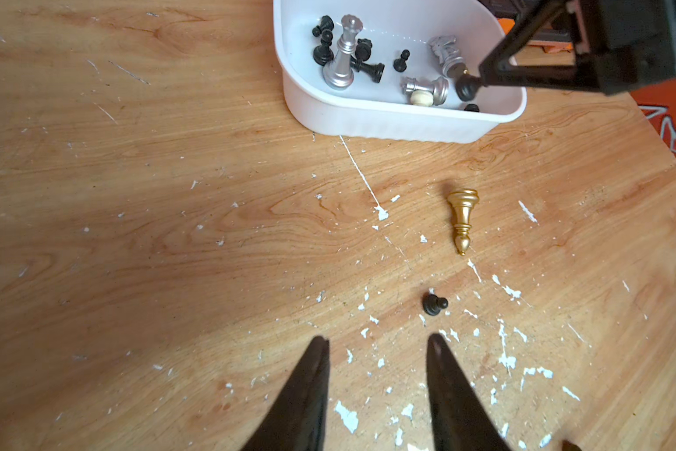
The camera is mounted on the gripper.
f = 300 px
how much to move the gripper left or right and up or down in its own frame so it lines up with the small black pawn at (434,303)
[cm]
4.7 centimetres to the right; 10.1 centimetres down

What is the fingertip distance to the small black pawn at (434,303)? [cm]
15.5 centimetres

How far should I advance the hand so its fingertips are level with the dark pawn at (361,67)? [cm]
26.7 centimetres

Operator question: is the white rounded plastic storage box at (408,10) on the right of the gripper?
yes

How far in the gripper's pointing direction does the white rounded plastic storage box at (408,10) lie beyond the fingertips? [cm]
32.0 centimetres

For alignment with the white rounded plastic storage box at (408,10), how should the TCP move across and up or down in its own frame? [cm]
3.6 centimetres to the right; 9.9 centimetres up

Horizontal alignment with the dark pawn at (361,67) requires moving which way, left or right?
left

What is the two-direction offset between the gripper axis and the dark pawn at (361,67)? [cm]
1.6 centimetres to the left; 4.9 centimetres up

